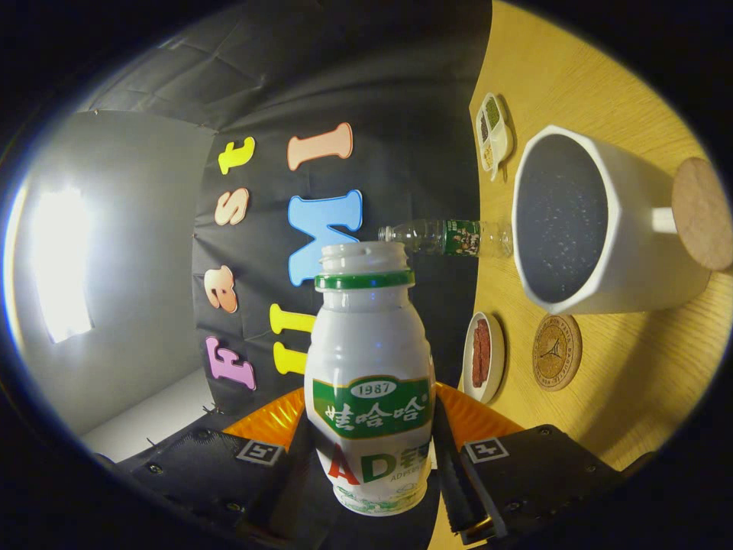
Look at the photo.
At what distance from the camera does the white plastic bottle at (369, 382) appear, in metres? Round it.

0.08 metres

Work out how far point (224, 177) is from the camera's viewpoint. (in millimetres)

1016 millimetres

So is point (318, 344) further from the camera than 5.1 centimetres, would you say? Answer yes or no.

yes

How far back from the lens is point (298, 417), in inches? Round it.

4 inches

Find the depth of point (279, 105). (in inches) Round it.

33 inches

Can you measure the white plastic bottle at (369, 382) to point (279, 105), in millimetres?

1259 millimetres

